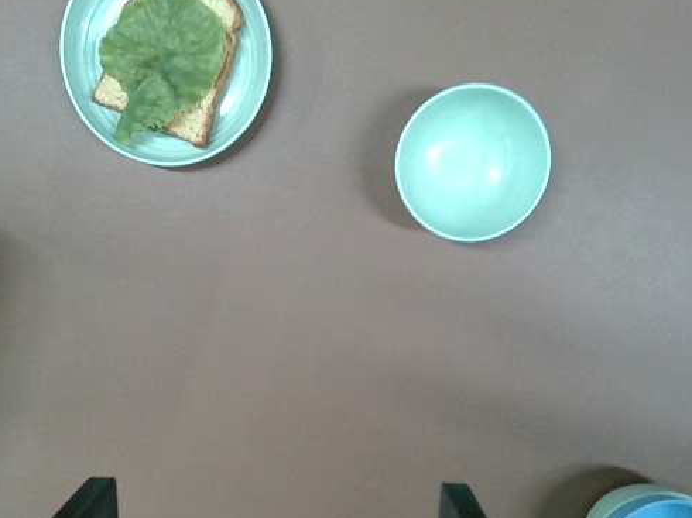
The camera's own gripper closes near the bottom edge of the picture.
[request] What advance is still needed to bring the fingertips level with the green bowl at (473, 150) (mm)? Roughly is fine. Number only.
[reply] 368
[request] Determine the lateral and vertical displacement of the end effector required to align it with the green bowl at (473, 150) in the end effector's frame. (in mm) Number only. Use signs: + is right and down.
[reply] (160, -177)
